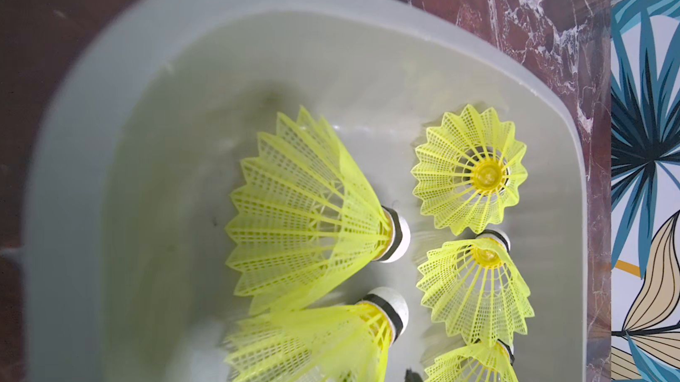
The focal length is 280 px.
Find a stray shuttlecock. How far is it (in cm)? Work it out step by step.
Position in the image: (472, 285)
Edges: (428, 307), (522, 279)
Span in the image = √((522 - 428)² + (307 - 279)²) = 98 px
Actual span ≈ 5.9 cm
Depth = focal length · actual span / span in the image = 280 · 5.9 / 98 = 16.9 cm
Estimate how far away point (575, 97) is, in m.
0.356
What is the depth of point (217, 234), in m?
0.109
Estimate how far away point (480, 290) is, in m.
0.180
